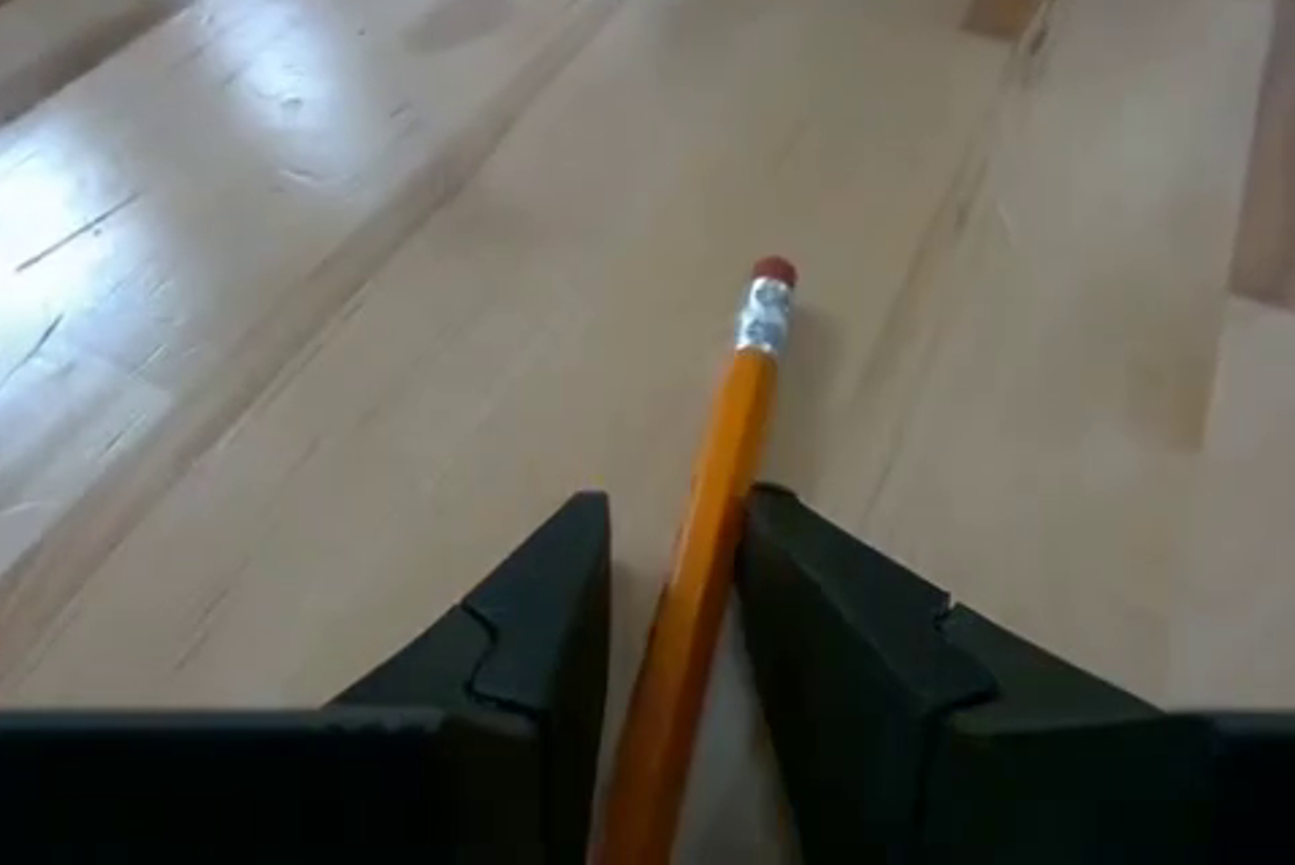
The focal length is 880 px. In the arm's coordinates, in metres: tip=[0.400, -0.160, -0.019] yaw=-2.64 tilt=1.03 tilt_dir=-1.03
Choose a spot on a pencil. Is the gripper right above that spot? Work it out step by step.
Pencil: at (713, 540)
Where the gripper would land: (691, 537)
Gap right in the picture ≈ 0.002 m
Gap up in the picture ≈ -0.006 m
Picture right, in the arm's axes = (cos(yaw), sin(yaw)) = (cos(-2.64), sin(-2.64)) = (-0.877, -0.481)
Picture up, in the arm's axes = (-sin(yaw), cos(yaw)) = (0.481, -0.877)
Move = gap right × picture right + gap up × picture up = 0.002 × (-0.877, -0.481) + (-0.006) × (0.481, -0.877) = (-0.005, 0.004) m
Goal = tip + move = (0.400, -0.160) + (-0.005, 0.004) = (0.395, -0.156) m
Distance to move = √((-0.005)² + 0.004²) = 0.006 m
Lined up (within 0.02 m)? 0.006 < 0.02, so yes
